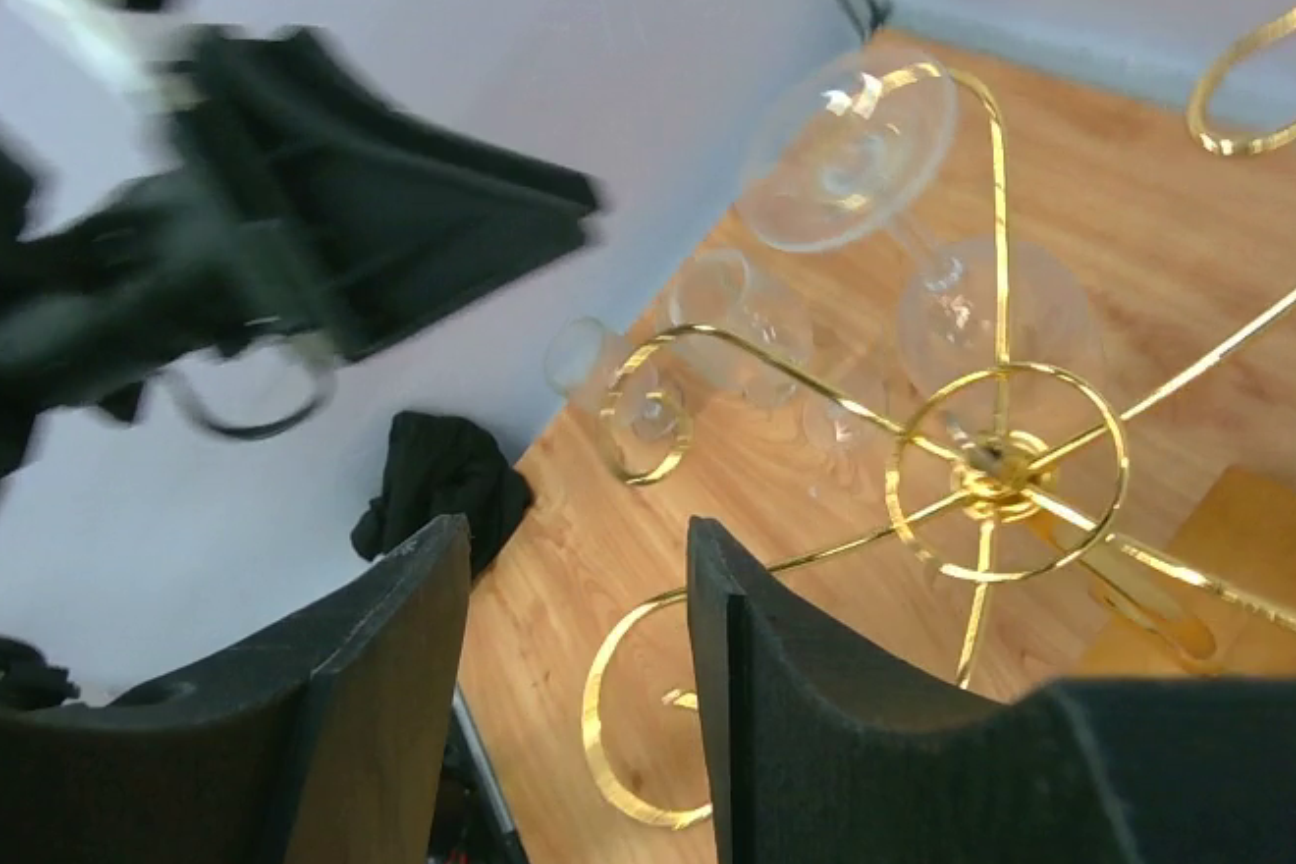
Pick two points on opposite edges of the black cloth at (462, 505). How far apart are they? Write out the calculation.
Actual size ≈ 14.1 cm
Edge pixels: (383, 476), (517, 526)
Size in the image = sqrt((517 - 383)^2 + (526 - 476)^2) = 143 px
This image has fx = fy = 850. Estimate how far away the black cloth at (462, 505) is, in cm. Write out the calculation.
Depth = focal length * actual size / size in the image = 850 * 14.1 / 143 = 83.8 cm
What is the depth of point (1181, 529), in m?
0.436
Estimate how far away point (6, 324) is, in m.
0.272
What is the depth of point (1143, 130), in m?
0.560
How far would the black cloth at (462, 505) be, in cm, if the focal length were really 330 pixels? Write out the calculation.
Depth = focal length * actual size / size in the image = 330 * 14.1 / 143 = 32.5 cm
